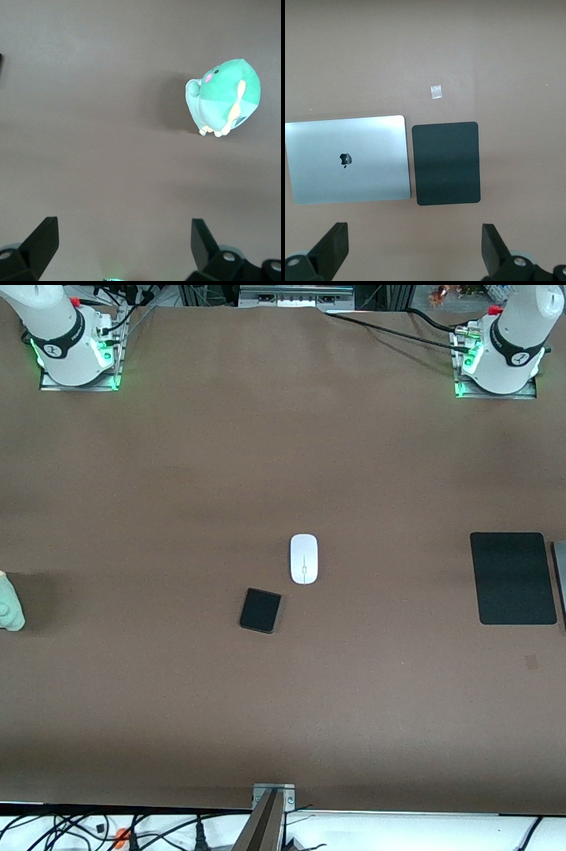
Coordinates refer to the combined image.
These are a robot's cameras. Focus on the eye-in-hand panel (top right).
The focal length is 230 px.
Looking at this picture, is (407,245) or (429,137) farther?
(407,245)

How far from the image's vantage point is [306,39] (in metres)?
0.55

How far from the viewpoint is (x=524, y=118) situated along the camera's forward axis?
1.813 ft

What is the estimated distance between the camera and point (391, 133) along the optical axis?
561mm

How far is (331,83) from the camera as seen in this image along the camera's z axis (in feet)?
1.83

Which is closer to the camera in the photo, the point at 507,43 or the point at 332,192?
the point at 507,43

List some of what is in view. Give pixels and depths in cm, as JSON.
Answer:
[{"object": "closed silver laptop", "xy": [346, 158], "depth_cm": 57.3}]

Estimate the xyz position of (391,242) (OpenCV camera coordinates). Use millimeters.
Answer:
(-90, 274, 605)

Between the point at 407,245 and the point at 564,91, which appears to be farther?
the point at 407,245

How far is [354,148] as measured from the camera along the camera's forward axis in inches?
22.40

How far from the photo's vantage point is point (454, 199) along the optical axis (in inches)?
22.99

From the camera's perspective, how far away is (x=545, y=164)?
565 mm

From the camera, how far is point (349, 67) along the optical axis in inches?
21.76

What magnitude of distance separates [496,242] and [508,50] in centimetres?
51.8

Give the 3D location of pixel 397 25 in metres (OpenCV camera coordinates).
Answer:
(-0.067, -0.273, 0.537)

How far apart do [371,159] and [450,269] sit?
1.200 feet

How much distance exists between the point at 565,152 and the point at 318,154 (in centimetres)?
62.3

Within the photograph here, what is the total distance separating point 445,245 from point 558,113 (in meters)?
0.45
